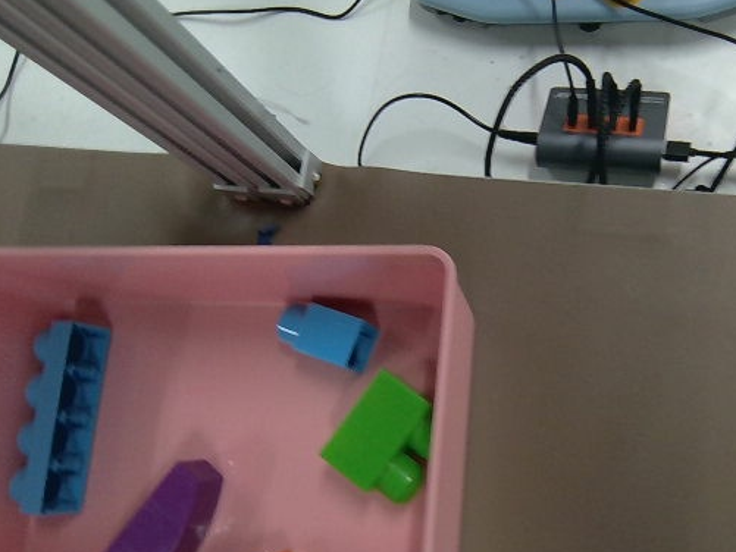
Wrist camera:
1. From the image, estimate how long the small blue block seen at (56, 442) really is. In centimeters, please. Write numbers in words.
thirteen centimetres
2. What is the depth value of the small blue block seen at (56, 442)? In centimeters, please. Write numbers in words.
forty-five centimetres
3. Which of these two is further from the camera: the green block seen at (385, 427), the box seen at (203, 383)?
the box
